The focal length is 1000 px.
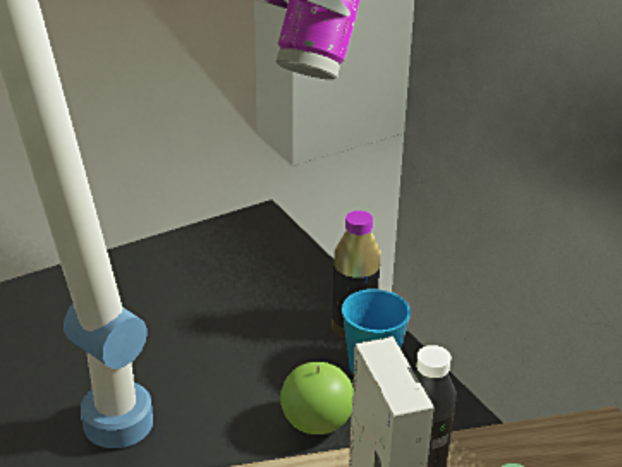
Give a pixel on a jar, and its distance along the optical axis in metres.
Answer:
(322, 28), 1.012 metres

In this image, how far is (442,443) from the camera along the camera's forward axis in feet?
3.153

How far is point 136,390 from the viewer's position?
104.7cm

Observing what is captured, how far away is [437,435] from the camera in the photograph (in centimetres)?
95.0

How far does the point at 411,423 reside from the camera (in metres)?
0.820

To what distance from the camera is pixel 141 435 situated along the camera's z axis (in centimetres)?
102.8
